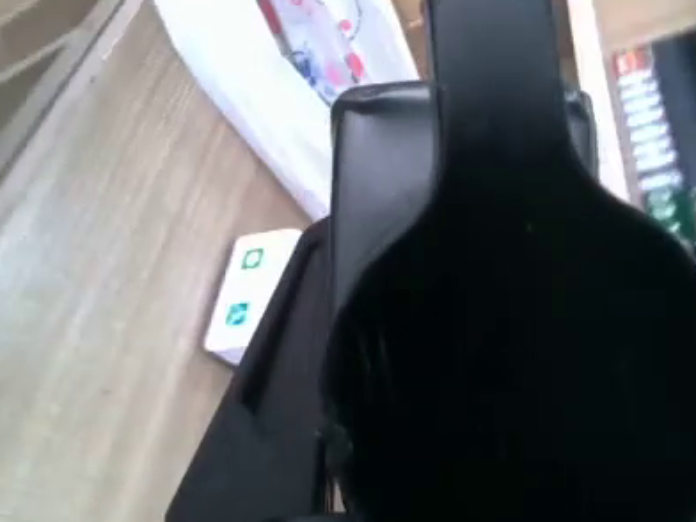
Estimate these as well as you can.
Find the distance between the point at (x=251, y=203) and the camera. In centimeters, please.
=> 43.9 cm
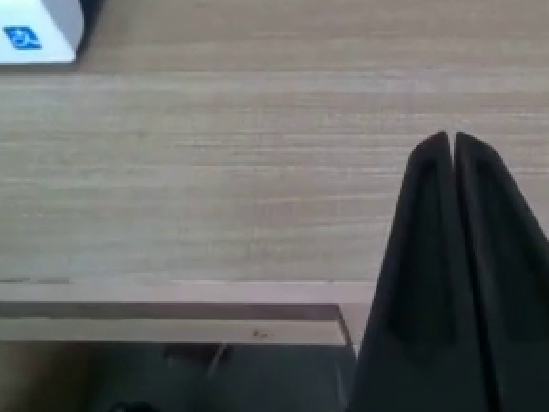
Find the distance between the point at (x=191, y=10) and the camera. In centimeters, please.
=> 40.8 cm
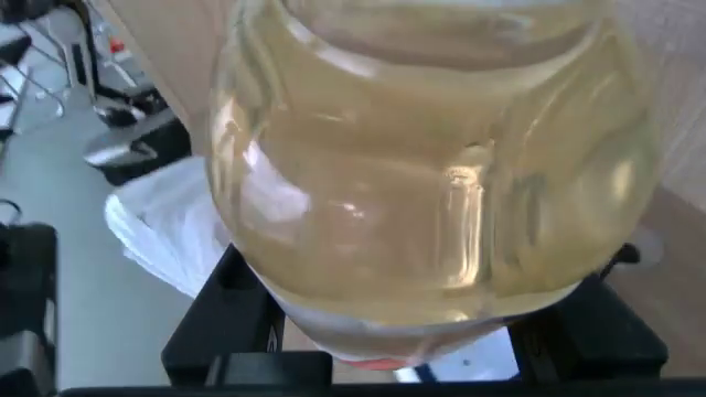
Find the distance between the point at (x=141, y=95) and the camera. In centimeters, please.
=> 172.6 cm
